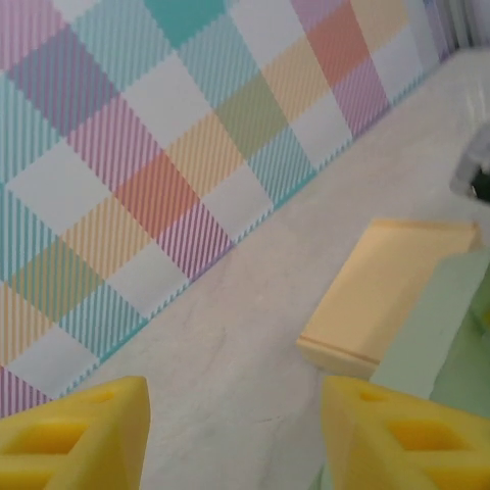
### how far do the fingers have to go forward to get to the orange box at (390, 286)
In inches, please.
Something like 8.6 in.

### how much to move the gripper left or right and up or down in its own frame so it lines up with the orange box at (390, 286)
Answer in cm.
In the gripper frame, pointing the fingers straight at the orange box at (390, 286) calls for a shift of 13.3 cm to the right and 10.5 cm down.

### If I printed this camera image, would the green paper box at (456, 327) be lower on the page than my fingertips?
No.

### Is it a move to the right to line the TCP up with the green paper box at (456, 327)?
yes

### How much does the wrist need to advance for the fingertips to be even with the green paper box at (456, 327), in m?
Approximately 0.091 m.

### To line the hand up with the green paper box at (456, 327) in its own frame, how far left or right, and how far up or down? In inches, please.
You'd move 4.4 in to the right and 2.0 in down.

